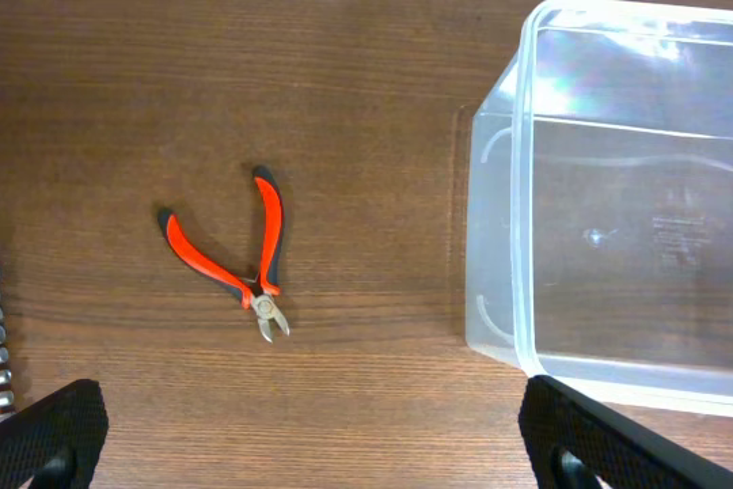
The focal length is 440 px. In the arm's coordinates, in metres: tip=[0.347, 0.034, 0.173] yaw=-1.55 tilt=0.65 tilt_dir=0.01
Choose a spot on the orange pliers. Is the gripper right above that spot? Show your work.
Orange pliers: pixel (255, 296)
Spot straight below the gripper: (311, 356)
Error right in the picture ≈ -0.035 m
Error up in the picture ≈ 0.036 m
Picture right, in the arm's axes = (cos(yaw), sin(yaw)) = (cos(-1.55), sin(-1.55)) = (0.021, -1.000)
Picture up, in the arm's axes = (-sin(yaw), cos(yaw)) = (1.000, 0.021)
Move = error right * picture right + error up * picture up = -0.035 * (0.021, -1.000) + 0.036 * (1.000, 0.021) = (0.035, 0.036) m
Goal = tip + move = (0.347, 0.034) + (0.035, 0.036) = (0.382, 0.070) m
Distance to move = sqrt(0.035^2 + 0.036^2) = 0.050 m
Lined up (within 0.02 m)? 0.050 >= 0.02, so no
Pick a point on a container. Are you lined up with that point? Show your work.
Container: pixel (608, 238)
Spot straight below the gripper: (311, 356)
Error right in the picture ≈ 0.198 m
Error up in the picture ≈ 0.079 m
Picture right, in the arm's axes = (cos(yaw), sin(yaw)) = (cos(-1.55), sin(-1.55)) = (0.021, -1.000)
Picture up, in the arm's axes = (-sin(yaw), cos(yaw)) = (1.000, 0.021)
Move = error right * picture right + error up * picture up = 0.198 * (0.021, -1.000) + 0.079 * (1.000, 0.021) = (0.083, -0.196) m
Goal = tip + move = (0.347, 0.034) + (0.083, -0.196) = (0.430, -0.162) m
Distance to move = sqrt(0.083^2 + (-0.196)^2) = 0.213 m
Lined up (within 0.02 m)? 0.213 >= 0.02, so no
